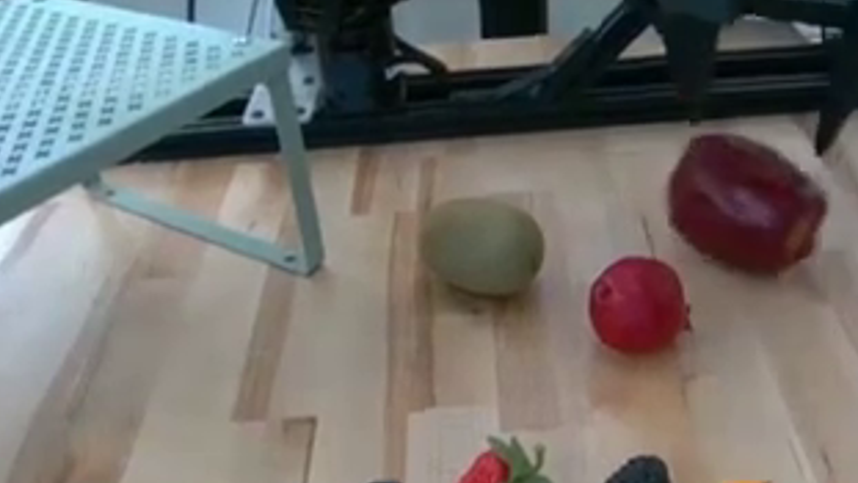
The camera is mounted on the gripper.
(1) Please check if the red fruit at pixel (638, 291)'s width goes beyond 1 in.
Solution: Yes.
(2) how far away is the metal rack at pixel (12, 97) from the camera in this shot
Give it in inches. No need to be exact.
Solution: 16 in.
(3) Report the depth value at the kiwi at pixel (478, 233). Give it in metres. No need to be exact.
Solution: 0.47 m.
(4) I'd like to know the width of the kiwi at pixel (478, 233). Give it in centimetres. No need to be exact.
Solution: 7 cm.
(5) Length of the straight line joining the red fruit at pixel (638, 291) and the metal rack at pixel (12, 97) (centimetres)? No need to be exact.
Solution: 30 cm.
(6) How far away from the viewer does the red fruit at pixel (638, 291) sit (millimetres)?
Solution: 427 mm.
